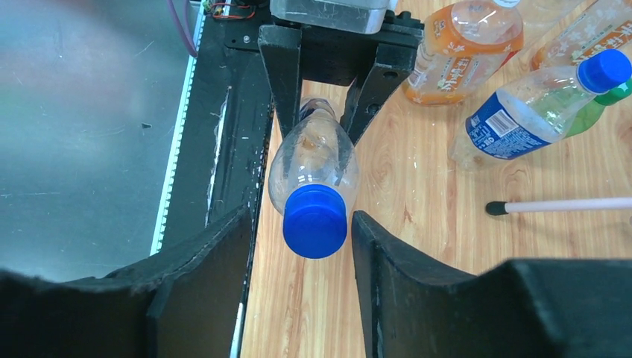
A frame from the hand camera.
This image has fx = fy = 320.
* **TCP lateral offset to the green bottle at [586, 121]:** Right 0.322 m.
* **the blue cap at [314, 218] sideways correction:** Right 0.007 m.
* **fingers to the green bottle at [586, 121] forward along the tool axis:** 0.203 m.
